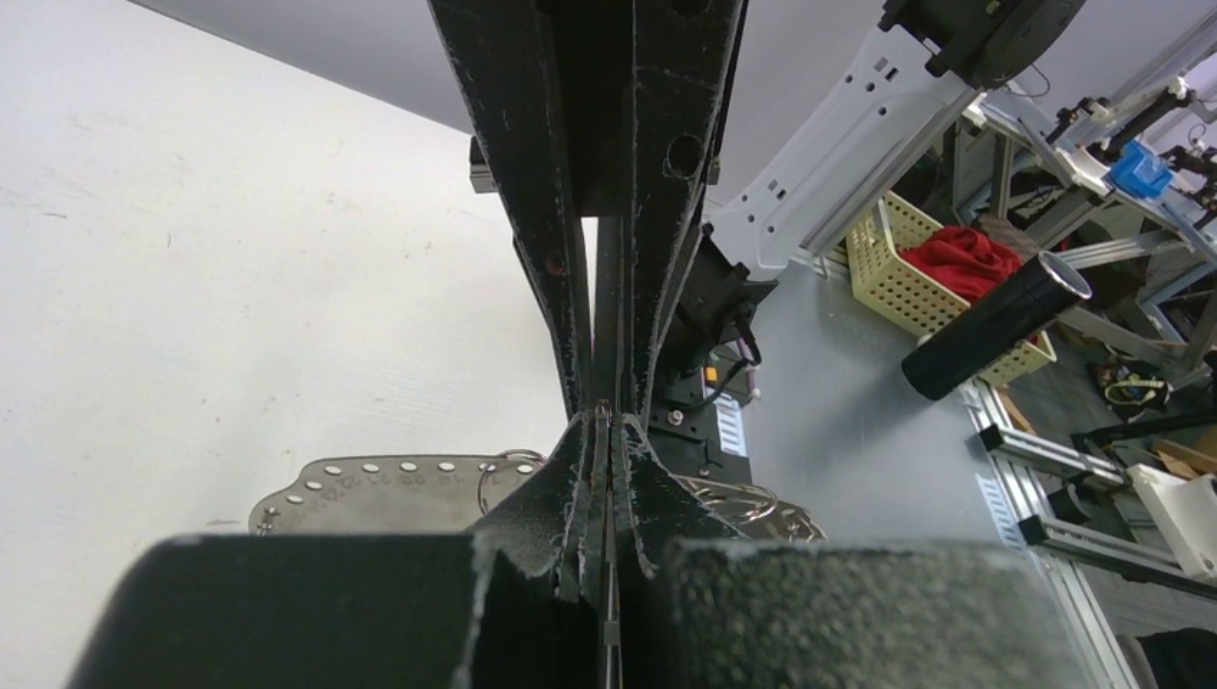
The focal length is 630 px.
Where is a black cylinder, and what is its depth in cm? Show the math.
Pixel: (1045, 286)
Opposite edges: (977, 302), (1009, 350)
Apparent span = sqrt((1009 - 977)**2 + (350 - 302)**2) = 58 px
Physical span ~ 6.5 cm
Distance = focal length * physical span / apparent span = 630 * 6.5 / 58 = 70.6 cm
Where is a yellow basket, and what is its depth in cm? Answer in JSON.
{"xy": [897, 290], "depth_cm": 83.2}
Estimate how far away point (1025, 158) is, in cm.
252.1
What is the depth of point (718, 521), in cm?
8.3
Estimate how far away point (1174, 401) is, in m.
3.039
